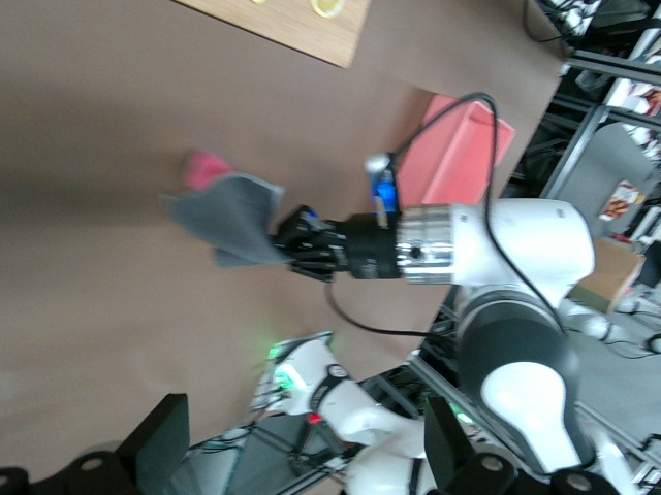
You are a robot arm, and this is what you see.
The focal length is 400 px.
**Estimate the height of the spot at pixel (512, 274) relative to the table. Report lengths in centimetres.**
approximately 42.3 cm

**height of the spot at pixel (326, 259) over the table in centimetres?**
approximately 25.6 cm

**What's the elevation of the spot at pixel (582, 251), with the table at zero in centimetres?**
approximately 46.4 cm

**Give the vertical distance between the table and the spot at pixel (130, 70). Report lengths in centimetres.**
approximately 0.0 cm

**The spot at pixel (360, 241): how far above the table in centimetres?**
approximately 28.3 cm

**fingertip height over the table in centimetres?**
approximately 47.1 cm

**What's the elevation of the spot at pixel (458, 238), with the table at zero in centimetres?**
approximately 36.5 cm

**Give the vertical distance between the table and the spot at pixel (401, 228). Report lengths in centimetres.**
approximately 31.2 cm

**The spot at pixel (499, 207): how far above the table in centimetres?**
approximately 37.3 cm

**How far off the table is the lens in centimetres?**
approximately 54.4 cm

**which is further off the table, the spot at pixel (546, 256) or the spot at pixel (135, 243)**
the spot at pixel (546, 256)

